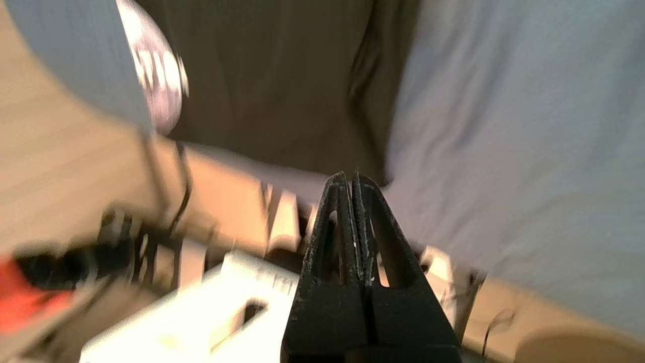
> Compared with point (618, 302), is point (63, 17) farther from the camera? Answer yes or no.
Yes
> Quick one: depth of point (191, 281) (inches)?
Close to 21.7 in.
> Which is at a greater distance from the camera, point (85, 169) or point (152, 164)?
That's point (152, 164).
> Tell me how far into the scene point (519, 245) sits, measured from the camera. (in inches)
I'd say 9.4 in.
> is the camera less than 20 in away from point (411, 125)
Answer yes or no.
Yes
> How far do you reckon point (618, 302) is from point (152, 164) (inches)?
approx 61.5 in
> Q: distance between point (411, 125) and point (85, 169) (inches)?
The distance is about 52.9 in.
> Can you measure point (519, 245) to point (63, 17) (inches)?
Looks like 18.7 in.
